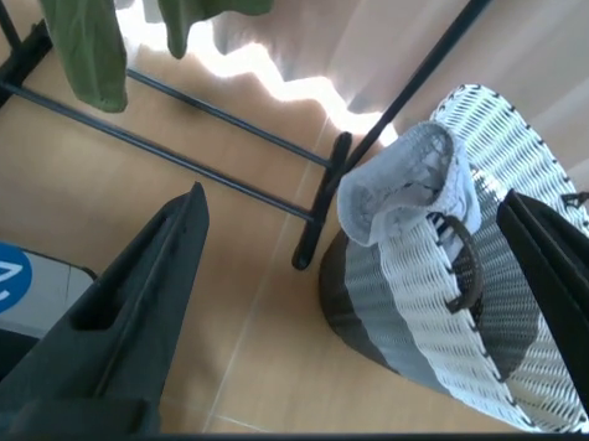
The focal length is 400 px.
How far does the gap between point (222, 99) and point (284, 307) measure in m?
0.508

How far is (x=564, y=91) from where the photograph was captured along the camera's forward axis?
33.02 inches

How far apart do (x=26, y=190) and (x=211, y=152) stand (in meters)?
0.366

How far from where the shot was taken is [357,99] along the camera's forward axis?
1.072m

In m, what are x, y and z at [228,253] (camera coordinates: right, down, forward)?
(-0.140, 0.072, 0.889)

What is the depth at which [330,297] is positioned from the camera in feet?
2.759

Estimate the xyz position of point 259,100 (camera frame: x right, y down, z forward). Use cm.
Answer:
(-8.3, -29.2, 99.6)

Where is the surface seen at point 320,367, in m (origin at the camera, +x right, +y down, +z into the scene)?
(0.058, 0.321, 0.872)

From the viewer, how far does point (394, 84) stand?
1005mm

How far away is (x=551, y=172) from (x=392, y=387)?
566 mm

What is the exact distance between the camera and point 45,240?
811 mm

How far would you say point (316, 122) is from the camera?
3.383ft

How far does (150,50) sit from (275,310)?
0.664 metres

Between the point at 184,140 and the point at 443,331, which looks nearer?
the point at 443,331

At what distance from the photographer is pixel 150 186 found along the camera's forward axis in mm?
887

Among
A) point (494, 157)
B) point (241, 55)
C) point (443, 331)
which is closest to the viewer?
point (443, 331)

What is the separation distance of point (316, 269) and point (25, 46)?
30.61 inches

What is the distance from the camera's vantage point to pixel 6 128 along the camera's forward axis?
2.769 ft

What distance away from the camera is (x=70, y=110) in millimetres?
879

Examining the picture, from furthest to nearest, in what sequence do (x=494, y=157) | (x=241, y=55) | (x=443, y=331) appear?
(x=241, y=55) > (x=494, y=157) > (x=443, y=331)

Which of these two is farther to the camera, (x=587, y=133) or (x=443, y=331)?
(x=587, y=133)

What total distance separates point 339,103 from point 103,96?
597 mm
